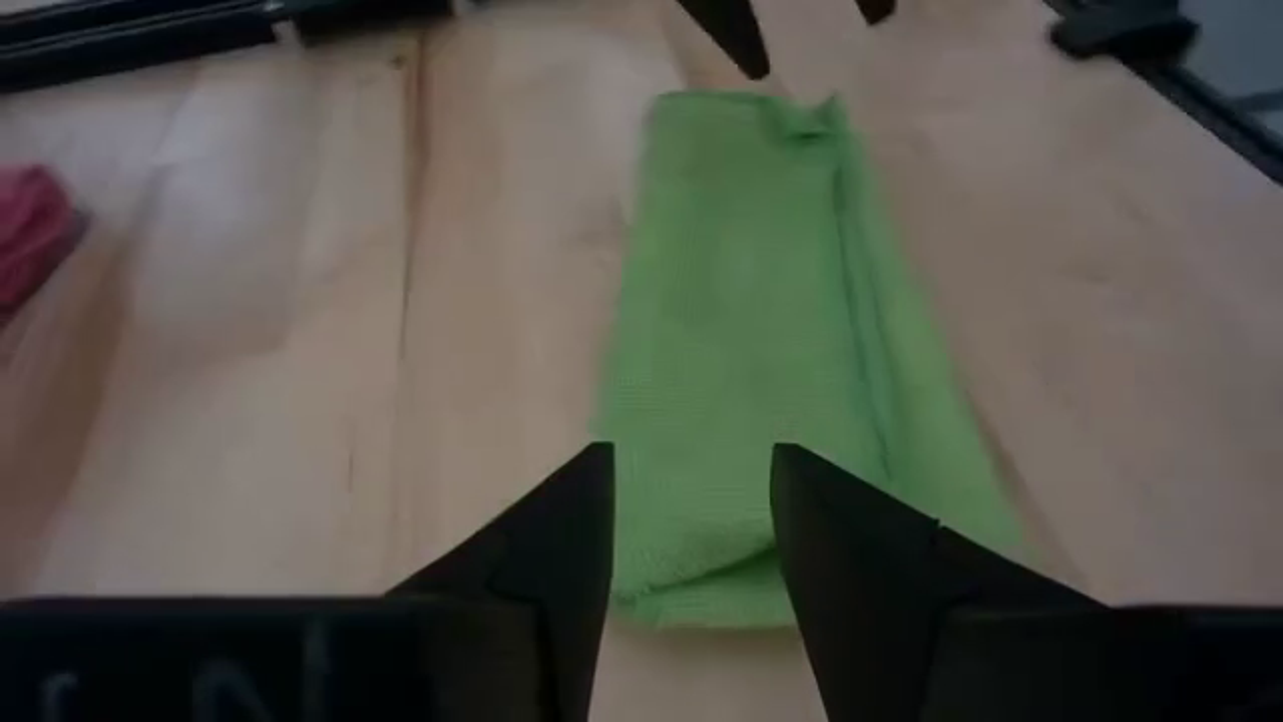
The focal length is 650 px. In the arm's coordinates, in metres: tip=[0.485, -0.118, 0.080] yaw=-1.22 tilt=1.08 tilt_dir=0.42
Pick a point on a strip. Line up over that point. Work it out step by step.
Strip: pixel (702, 584)
Spot straight below the gripper: (723, 644)
Error right in the picture ≈ -0.005 m
Error up in the picture ≈ 0.012 m
Picture right, in the arm's axes = (cos(yaw), sin(yaw)) = (cos(-1.22), sin(-1.22)) = (0.344, -0.939)
Picture up, in the arm's axes = (-sin(yaw), cos(yaw)) = (0.939, 0.344)
Move = error right * picture right + error up * picture up = -0.005 * (0.344, -0.939) + 0.012 * (0.939, 0.344) = (0.010, 0.009) m
Target = tip + move = (0.485, -0.118) + (0.010, 0.009) = (0.495, -0.109) m
Length of the move = sqrt(0.010^2 + 0.009^2) = 0.013 m
Already lined up (within 0.02 m)? 0.013 < 0.02, so yes
